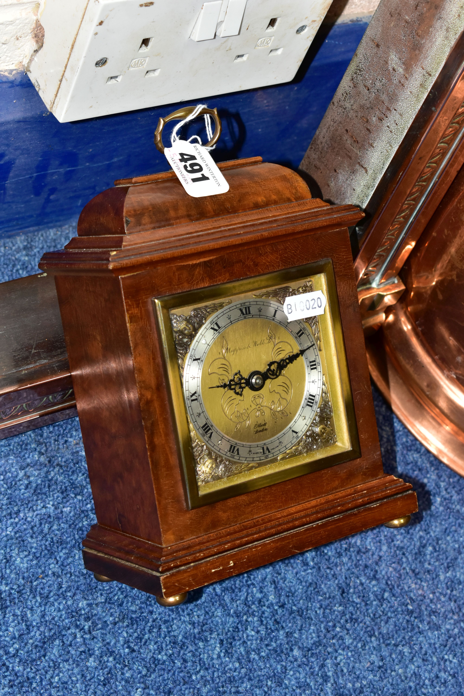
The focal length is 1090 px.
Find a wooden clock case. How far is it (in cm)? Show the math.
Position in the image: (137, 390)
Edge pixels: (172, 174), (220, 578)
Apparent size = sqrt((220 - 172)^2 + (578 - 174)^2) = 407 px
Real size ≈ 21.7 cm
Distance from the camera = focal length * real size / apparent size = 1090 * 21.7 / 407 = 58.1 cm
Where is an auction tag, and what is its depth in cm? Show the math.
Position in the image: (195, 169)
Edge pixels: (172, 145), (219, 193)
Apparent size = sqrt((219 - 172)^2 + (193 - 145)^2) = 67 px
Real size ≈ 3.7 cm
Distance from the camera = focal length * real size / apparent size = 1090 * 3.7 / 67 = 60.2 cm
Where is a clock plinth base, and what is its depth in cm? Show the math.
Position in the image: (247, 545)
Edge pixels: (85, 567), (414, 500)
Apparent size = sqrt((414 - 85)^2 + (567 - 500)^2) = 336 px
Real size ≈ 18.0 cm
Distance from the camera = focal length * real size / apparent size = 1090 * 18.0 / 336 = 58.4 cm
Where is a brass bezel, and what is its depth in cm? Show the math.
Position in the image: (178, 392)
Edge pixels: (234, 495), (266, 273)
Apparent size = sqrt((266 - 234)^2 + (495 - 273)^2) = 224 px
Real size ≈ 11.8 cm
Distance from the camera = focal length * real size / apparent size = 1090 * 11.8 / 224 = 57.4 cm
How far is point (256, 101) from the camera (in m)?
0.723
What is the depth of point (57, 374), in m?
0.634
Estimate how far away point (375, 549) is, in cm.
73.7
